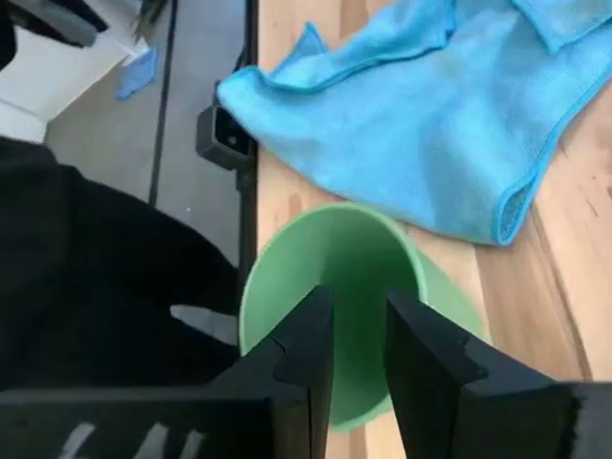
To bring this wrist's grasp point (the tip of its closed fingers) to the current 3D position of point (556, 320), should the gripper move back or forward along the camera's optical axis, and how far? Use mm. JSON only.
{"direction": "forward", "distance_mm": 106}

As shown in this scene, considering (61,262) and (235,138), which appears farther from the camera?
(61,262)

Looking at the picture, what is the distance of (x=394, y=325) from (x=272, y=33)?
0.430 m

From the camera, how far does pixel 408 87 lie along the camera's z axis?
28.5 centimetres

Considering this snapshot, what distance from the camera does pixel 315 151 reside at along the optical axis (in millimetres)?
323

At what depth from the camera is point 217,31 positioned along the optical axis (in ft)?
7.156

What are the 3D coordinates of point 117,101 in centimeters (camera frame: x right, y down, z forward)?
(-122.5, -83.7, 273.1)

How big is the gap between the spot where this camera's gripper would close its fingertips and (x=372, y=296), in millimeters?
104

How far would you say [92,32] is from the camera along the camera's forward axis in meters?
2.541

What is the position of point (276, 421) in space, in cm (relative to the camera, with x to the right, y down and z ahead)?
(-0.2, 1.6, 3.5)

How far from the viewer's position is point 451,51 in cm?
27.1

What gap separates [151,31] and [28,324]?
274.2 centimetres

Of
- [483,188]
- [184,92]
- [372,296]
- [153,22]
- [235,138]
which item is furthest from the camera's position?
[153,22]

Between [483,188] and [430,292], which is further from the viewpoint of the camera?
[483,188]

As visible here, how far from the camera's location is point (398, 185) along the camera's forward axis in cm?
28.6

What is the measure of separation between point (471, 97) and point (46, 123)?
152.18 inches

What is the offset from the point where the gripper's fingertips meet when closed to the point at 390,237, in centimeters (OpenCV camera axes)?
(2.0, -1.5, 5.8)

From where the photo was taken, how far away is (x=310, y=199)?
1.131ft

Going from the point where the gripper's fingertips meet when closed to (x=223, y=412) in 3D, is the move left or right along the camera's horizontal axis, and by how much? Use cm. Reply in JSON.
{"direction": "left", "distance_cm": 2.2}

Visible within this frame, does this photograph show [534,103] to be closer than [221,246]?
Yes

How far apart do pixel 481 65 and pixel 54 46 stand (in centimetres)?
327.8

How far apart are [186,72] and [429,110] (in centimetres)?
223.9

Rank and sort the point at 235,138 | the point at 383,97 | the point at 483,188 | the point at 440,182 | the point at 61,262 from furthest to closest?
the point at 61,262, the point at 235,138, the point at 383,97, the point at 440,182, the point at 483,188

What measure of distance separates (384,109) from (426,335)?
9.73 inches

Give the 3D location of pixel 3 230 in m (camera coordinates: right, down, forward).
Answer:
(-0.347, 0.001, 0.483)

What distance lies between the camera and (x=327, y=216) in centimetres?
17.6

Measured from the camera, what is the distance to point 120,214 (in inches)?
28.43
